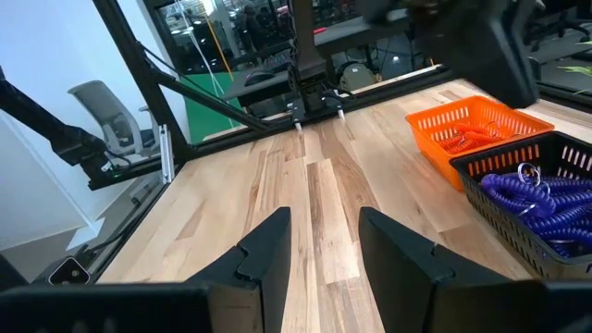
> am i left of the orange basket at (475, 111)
Yep
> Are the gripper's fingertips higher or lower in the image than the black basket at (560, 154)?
Lower
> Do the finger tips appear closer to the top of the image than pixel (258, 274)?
Yep
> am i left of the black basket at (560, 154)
Yep
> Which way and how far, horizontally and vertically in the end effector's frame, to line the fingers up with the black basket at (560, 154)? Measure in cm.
25 cm right, 4 cm down
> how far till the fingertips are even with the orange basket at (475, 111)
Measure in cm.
Around 34 cm
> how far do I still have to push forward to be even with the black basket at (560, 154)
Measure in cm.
Around 19 cm
